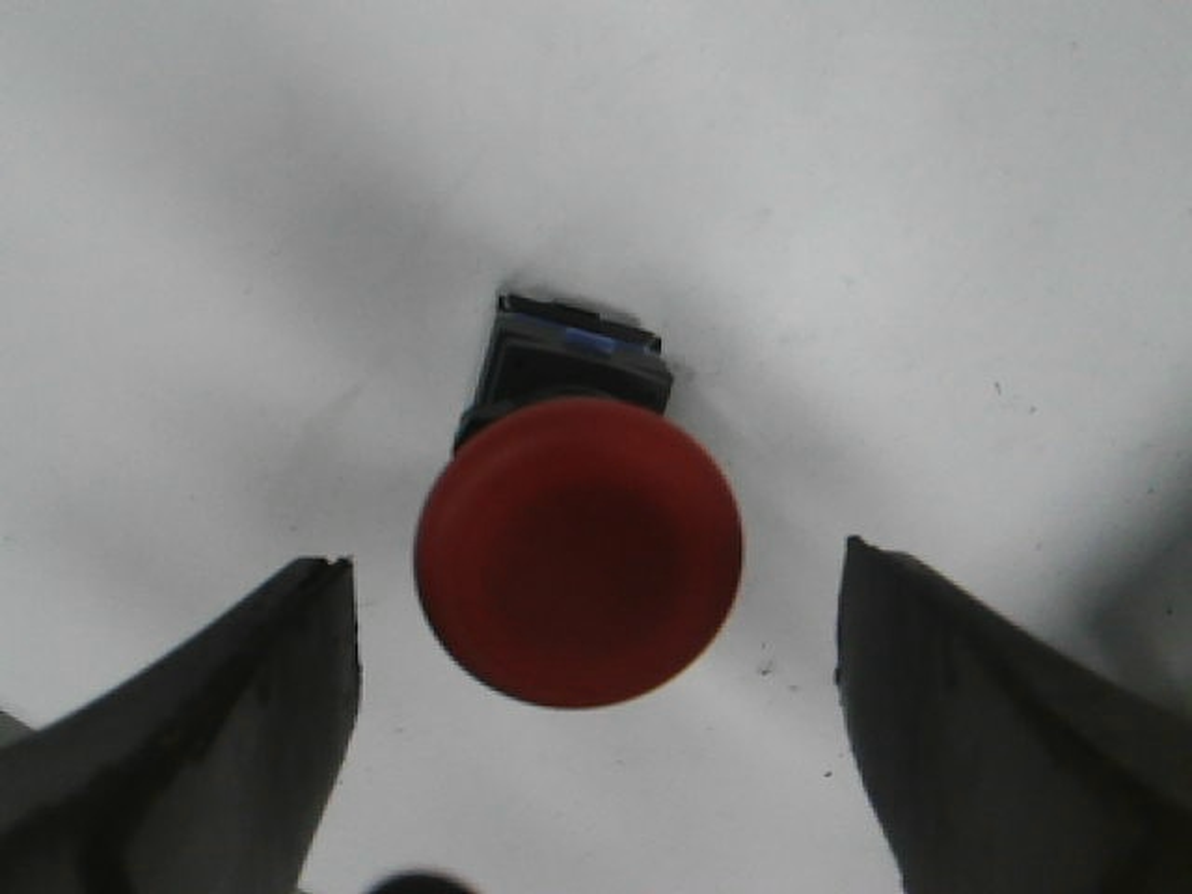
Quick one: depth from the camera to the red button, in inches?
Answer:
4 in
